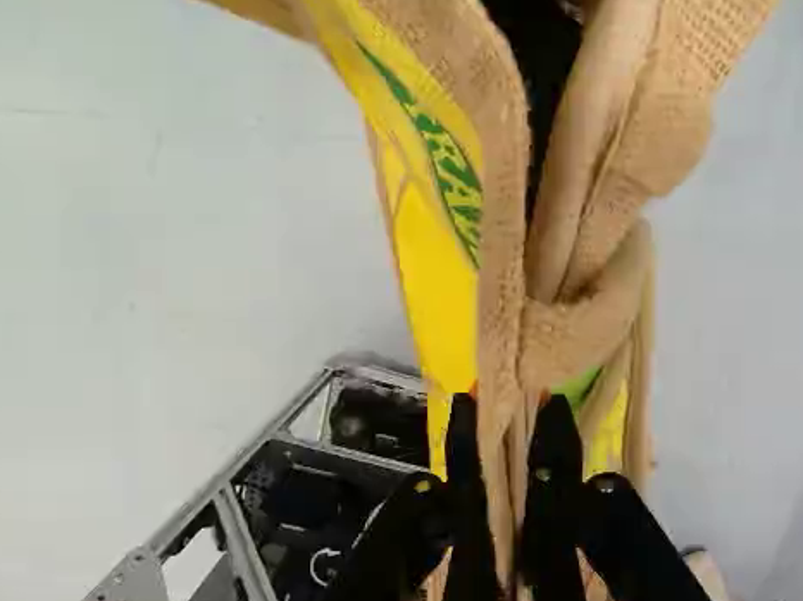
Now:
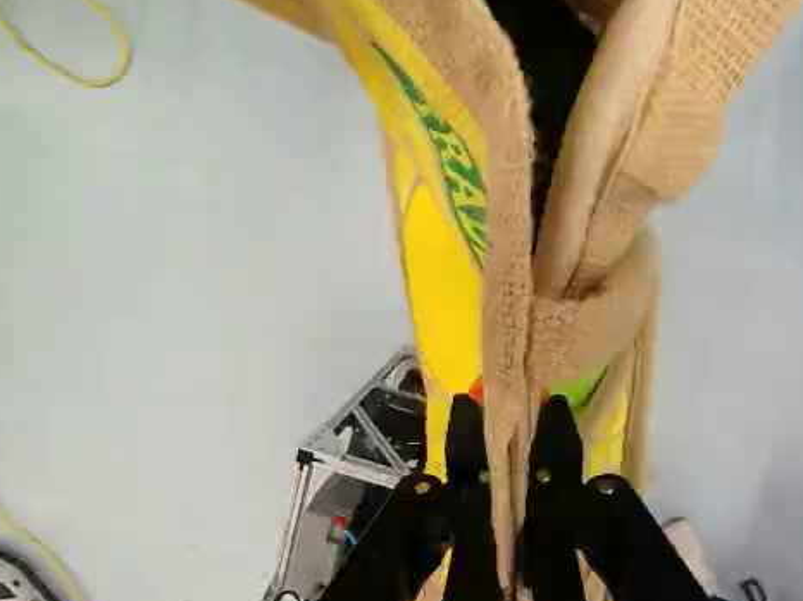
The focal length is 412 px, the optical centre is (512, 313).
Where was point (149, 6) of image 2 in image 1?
out of view
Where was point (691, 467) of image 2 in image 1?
[713, 490]
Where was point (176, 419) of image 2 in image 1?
[57, 455]
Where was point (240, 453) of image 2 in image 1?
[143, 495]
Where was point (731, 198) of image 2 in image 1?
[778, 144]
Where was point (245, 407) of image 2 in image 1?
[140, 439]
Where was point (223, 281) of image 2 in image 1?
[85, 277]
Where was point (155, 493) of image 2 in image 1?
[51, 541]
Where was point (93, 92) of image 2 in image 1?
out of view
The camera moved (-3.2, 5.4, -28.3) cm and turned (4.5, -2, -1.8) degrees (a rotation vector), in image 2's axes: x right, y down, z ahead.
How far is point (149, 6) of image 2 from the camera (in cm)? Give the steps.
Same point in image 1: out of view, so can't triangulate
Depth ≈ 97.1 cm
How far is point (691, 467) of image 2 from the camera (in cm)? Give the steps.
Same point in image 1: (713, 490)
Lens distortion: small
Without the rotation = (713, 490) rotated by (-4.5, 2, 1.8) degrees = (733, 540)
Disparity in y = 540 − 467 = 73 px
Pixels from centre = 540 − 313 = 227 px
Depth = (focal length × move down − pixels from centre × move ahead) ÷ disparity = (412 × 5.4 − 227 × (-28.3)) ÷ 73 = (2224.8 − (-6424.1)) ÷ 73 = 8648.9 ÷ 73 = 118.5 cm
